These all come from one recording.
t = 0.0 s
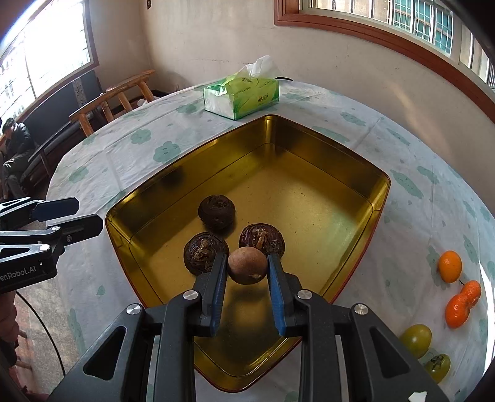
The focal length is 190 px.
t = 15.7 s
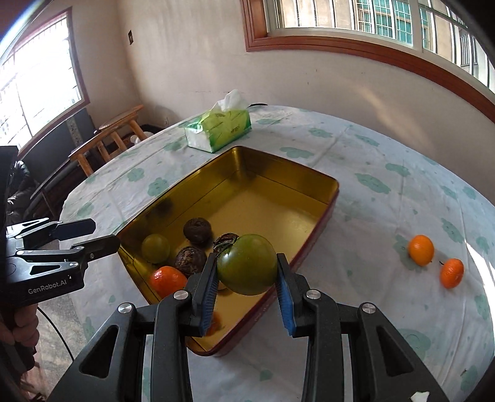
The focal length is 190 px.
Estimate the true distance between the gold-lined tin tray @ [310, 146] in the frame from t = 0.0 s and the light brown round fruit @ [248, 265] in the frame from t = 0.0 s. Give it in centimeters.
roughly 17.7cm
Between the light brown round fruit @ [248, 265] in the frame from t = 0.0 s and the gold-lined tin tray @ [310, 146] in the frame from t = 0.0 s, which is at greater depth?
the gold-lined tin tray
